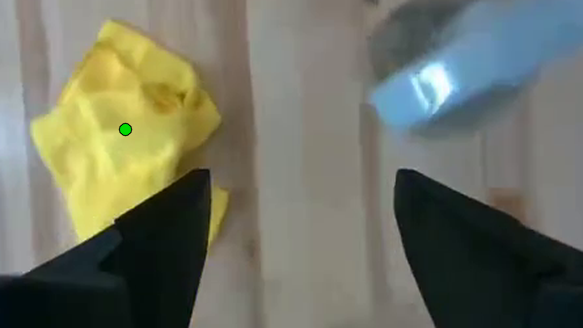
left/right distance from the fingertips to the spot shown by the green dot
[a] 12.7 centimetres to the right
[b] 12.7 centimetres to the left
b
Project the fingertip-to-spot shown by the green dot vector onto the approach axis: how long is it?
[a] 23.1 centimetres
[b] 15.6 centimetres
a
